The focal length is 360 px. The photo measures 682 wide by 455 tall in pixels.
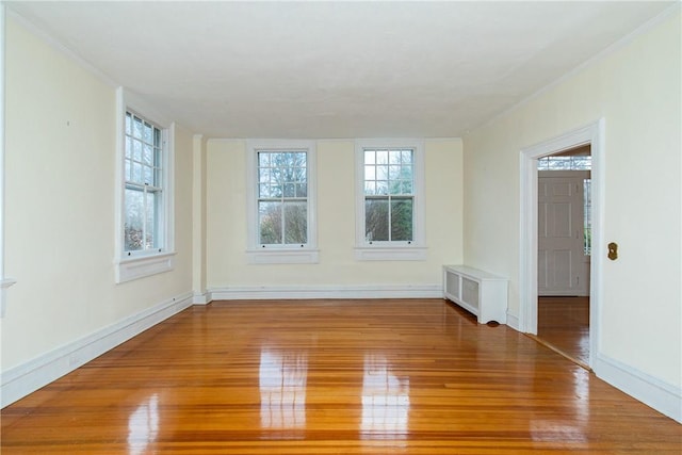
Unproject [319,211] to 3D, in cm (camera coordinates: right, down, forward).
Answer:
(-35, -25, 570)

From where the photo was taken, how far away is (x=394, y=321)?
14.5ft

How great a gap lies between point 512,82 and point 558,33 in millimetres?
874

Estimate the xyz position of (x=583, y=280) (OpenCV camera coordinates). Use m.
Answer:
(3.93, 0.86, 5.81)

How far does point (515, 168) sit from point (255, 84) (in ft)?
9.63

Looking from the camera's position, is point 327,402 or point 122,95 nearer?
point 327,402

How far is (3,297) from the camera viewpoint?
7.29ft

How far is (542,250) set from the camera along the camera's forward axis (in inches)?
229

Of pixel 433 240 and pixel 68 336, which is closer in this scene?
pixel 68 336

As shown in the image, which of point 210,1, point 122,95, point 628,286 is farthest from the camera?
point 122,95

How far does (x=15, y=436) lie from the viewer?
200cm

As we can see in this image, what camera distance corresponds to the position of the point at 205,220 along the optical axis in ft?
18.3

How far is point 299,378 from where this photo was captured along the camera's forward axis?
2742 millimetres

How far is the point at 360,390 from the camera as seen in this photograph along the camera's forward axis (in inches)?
100

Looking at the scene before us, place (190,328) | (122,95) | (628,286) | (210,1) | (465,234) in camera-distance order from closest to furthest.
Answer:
(210,1) → (628,286) → (122,95) → (190,328) → (465,234)

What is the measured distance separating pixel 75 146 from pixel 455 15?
3.02 m

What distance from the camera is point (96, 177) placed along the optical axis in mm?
3182

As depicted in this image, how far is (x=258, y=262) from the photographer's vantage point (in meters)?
5.66

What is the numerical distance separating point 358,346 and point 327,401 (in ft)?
3.69

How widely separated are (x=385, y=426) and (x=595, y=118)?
9.10 ft

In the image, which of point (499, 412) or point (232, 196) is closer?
point (499, 412)

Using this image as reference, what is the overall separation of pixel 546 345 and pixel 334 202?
342cm

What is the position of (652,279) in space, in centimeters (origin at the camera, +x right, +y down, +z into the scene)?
(204, 34, 234)
